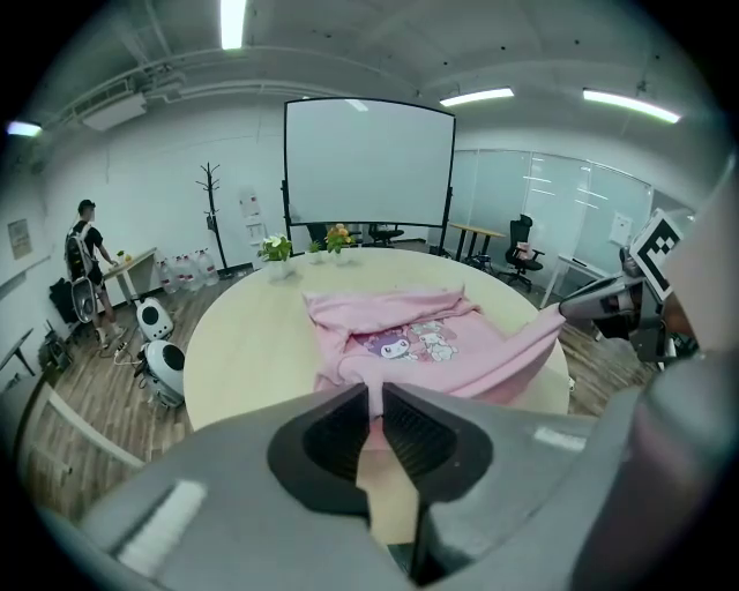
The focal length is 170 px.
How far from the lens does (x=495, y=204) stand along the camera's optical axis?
9.169 feet

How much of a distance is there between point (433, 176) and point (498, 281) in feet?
3.176

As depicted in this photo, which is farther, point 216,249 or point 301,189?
point 216,249

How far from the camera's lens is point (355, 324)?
1.031 ft

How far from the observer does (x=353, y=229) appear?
6.233ft

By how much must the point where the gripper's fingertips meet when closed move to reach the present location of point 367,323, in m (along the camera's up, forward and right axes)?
(0.007, 0.211, -0.015)

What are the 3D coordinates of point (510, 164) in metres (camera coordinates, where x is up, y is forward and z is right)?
(2.524, 2.243, 2.604)

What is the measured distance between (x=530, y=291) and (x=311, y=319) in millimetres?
3389

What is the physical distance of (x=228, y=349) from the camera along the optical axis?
0.886 feet

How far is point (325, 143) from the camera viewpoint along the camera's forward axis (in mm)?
897

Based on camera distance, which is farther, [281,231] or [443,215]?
[281,231]

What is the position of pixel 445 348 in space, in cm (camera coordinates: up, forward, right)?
(-8.9, 29.6, 13.3)

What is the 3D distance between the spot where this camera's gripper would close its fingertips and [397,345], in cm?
19.7

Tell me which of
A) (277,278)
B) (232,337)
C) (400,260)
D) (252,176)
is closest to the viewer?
(232,337)

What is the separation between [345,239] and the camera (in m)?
0.619

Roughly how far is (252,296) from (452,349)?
51.8 centimetres

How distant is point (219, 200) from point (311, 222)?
212.3 centimetres

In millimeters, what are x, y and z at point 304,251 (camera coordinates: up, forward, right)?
(894, 3066, -1255)

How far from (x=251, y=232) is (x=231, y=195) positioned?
0.649 meters

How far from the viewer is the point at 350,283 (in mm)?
527

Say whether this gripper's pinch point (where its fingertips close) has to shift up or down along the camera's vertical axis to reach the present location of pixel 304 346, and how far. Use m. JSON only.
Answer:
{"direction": "down", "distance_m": 0.033}

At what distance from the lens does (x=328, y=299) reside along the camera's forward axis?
36.6 cm

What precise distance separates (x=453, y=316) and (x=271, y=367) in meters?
0.375

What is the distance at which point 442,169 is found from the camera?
1061 millimetres

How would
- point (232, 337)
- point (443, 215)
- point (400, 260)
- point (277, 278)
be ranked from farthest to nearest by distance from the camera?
1. point (443, 215)
2. point (400, 260)
3. point (277, 278)
4. point (232, 337)

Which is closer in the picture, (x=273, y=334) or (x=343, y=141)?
(x=273, y=334)

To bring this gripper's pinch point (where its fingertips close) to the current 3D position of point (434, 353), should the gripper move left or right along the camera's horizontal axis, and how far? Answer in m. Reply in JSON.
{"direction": "right", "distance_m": 0.101}
